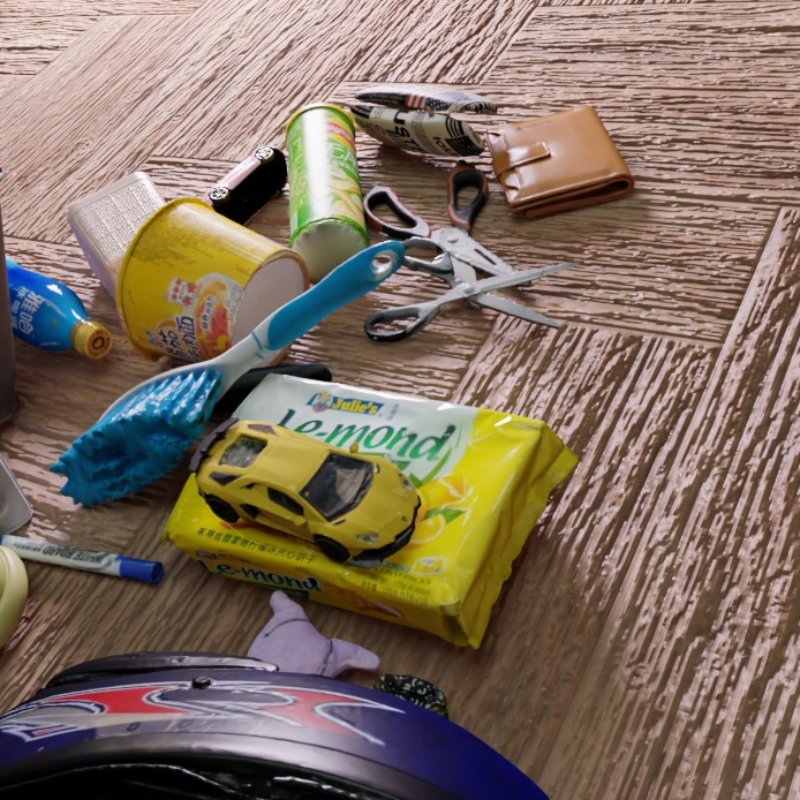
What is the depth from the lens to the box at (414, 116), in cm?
101.5
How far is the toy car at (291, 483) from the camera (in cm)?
65.4
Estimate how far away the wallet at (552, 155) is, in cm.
95.1
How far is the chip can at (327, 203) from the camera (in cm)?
98.3
